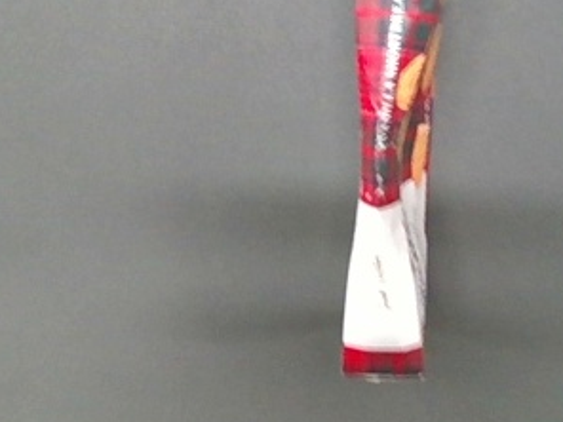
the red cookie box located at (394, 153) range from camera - 13.2 in.
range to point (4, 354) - 19.9 in.
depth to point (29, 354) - 19.8 in.
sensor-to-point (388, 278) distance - 13.8 in.
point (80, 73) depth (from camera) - 17.8 in.
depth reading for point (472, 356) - 18.3 in.
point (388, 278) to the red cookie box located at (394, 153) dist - 2.4 in.
